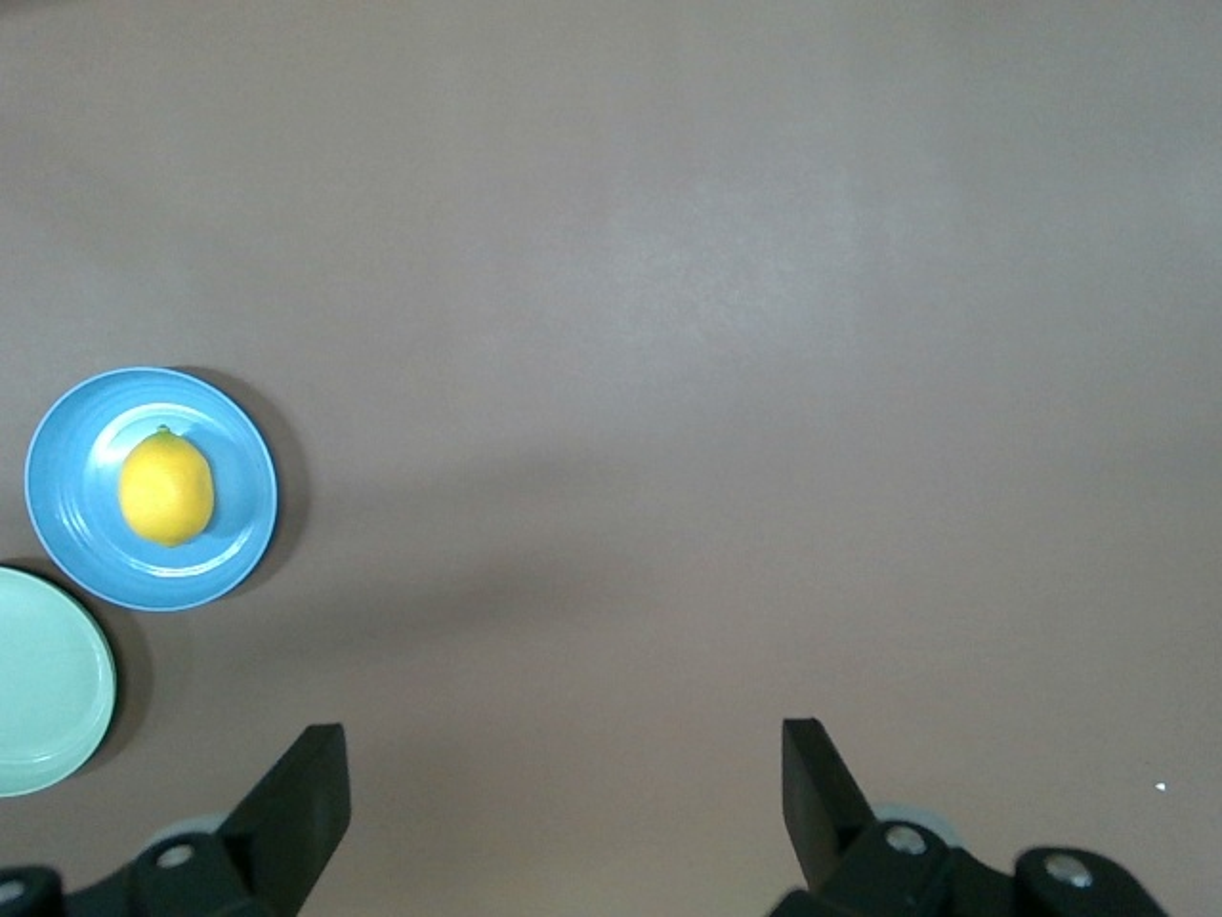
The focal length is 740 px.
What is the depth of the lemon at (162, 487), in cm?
53.9
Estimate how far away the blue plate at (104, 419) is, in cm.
58.0
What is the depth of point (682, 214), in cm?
58.9
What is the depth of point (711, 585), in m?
0.626
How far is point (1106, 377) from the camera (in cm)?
61.0
